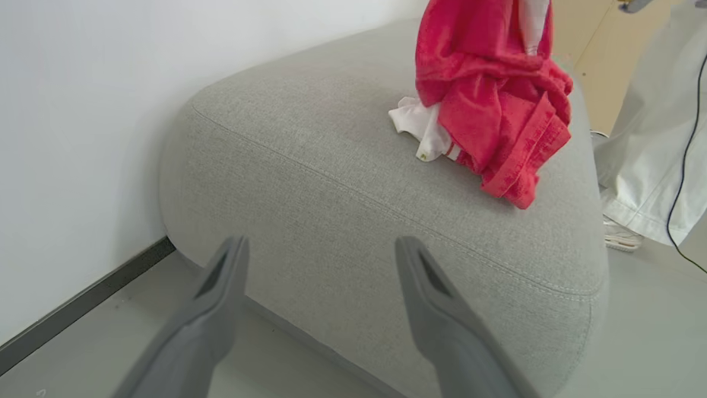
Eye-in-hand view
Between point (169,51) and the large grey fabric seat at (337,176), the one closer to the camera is the large grey fabric seat at (337,176).
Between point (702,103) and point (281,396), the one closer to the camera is point (281,396).
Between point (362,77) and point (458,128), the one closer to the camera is point (458,128).
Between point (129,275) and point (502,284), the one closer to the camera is point (502,284).
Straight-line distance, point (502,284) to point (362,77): 33 cm.
